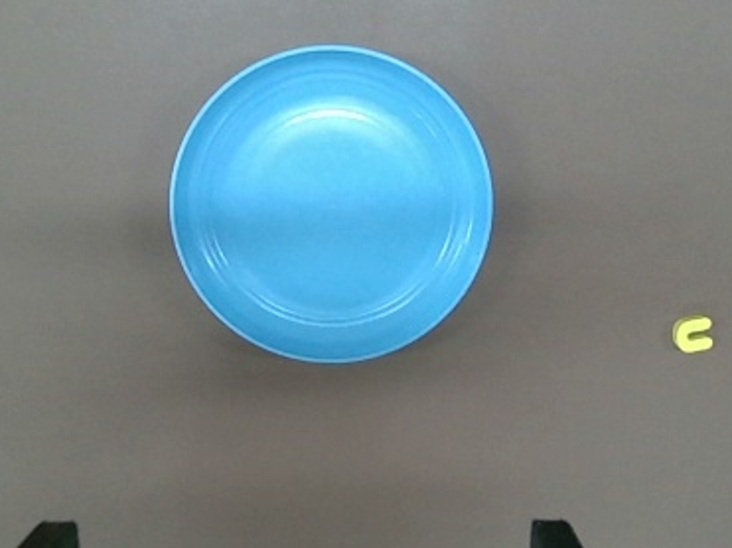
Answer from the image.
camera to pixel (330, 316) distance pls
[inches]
It's about 19.5 inches away.

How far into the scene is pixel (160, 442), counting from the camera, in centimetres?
Close to 52.0 centimetres.

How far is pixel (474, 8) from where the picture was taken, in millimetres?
Depth: 462 millimetres.

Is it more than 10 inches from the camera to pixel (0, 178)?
yes

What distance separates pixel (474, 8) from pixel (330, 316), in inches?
Around 8.3 inches.

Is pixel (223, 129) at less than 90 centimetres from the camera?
yes

